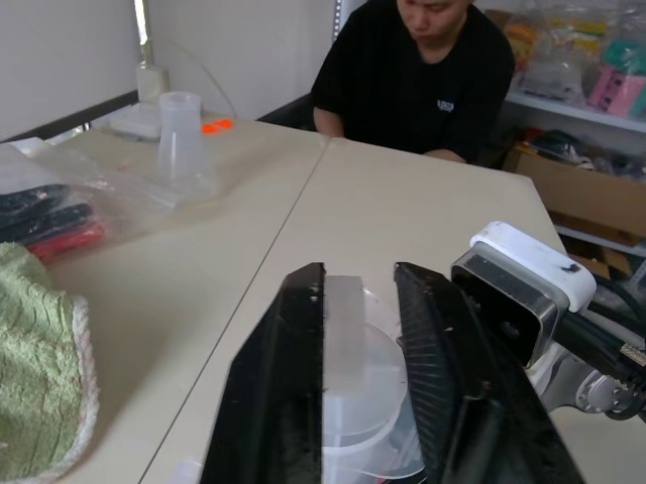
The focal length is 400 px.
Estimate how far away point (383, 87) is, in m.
0.993
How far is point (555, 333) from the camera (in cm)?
14.3
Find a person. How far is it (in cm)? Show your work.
Position in the image: (420, 71)
Endpoints: (327, 53), (508, 90)
Apparent size = sqrt((508 - 327)**2 + (90 - 53)**2) = 185 px
True size ~ 45.6 cm
Depth = focal length * true size / apparent size = 400 * 45.6 / 185 = 98.6 cm
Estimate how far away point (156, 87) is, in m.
0.711
